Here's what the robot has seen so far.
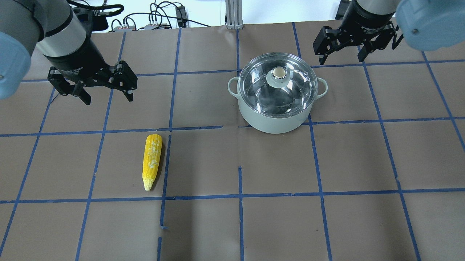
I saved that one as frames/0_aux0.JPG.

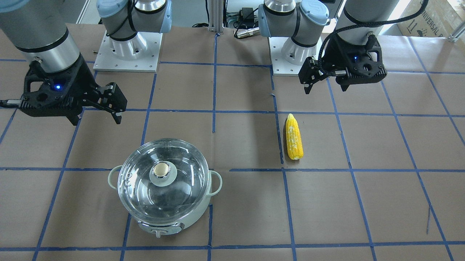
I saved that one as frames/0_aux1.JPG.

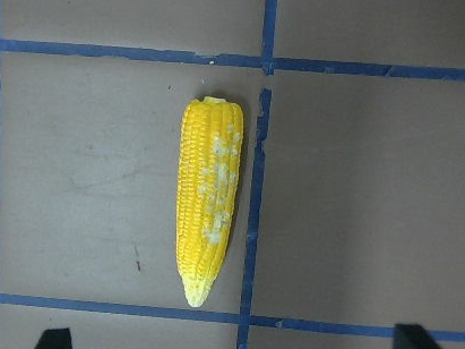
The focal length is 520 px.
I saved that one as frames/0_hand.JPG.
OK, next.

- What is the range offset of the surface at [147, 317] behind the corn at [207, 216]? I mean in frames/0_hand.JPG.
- About 7 cm
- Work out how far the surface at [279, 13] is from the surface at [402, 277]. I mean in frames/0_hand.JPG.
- About 27 cm
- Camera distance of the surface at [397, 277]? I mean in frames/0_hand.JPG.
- About 50 cm
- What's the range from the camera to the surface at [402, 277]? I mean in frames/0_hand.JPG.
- About 50 cm
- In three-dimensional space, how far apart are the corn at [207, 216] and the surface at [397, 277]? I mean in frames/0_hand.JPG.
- About 19 cm
